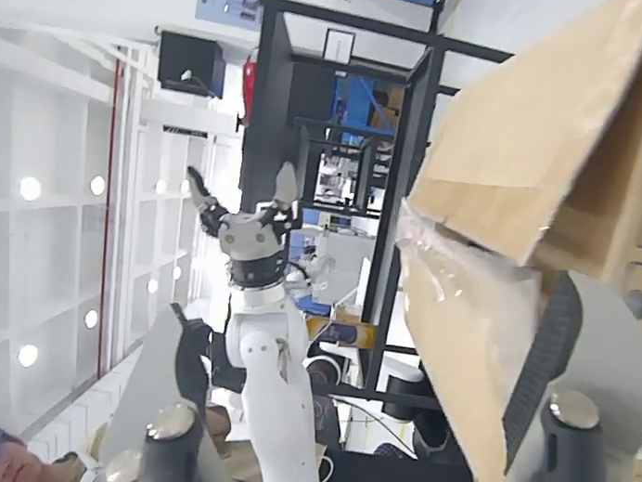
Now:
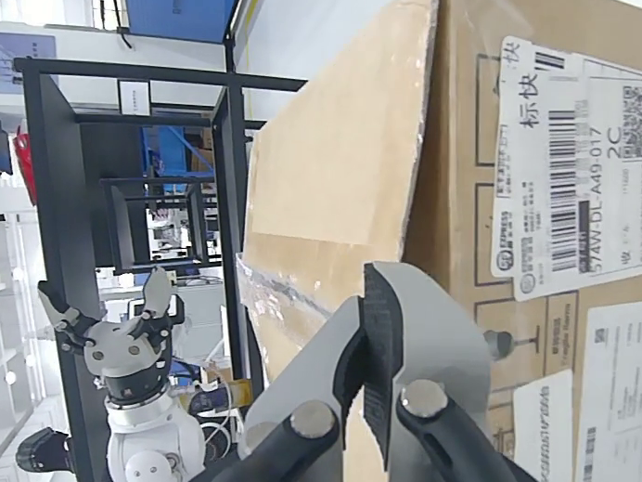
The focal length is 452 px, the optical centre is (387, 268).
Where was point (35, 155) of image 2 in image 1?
[257, 84]
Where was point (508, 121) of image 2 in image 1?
out of view
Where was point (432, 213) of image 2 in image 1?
[617, 174]
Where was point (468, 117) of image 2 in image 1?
out of view
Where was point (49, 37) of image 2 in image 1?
out of view
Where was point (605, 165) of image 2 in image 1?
out of view
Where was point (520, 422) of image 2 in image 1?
hidden
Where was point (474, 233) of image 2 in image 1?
out of view
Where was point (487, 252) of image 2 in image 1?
out of view
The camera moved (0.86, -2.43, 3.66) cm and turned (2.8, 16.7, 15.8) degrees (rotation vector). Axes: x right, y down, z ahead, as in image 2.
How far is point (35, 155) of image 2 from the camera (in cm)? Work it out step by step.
In image 1: (257, 84)
Lens distortion: too large to triangulate
Depth by eye ~ 71.1 cm
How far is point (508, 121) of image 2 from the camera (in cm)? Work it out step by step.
In image 1: out of view, so can't triangulate
Depth by eye ~ 14.4 cm
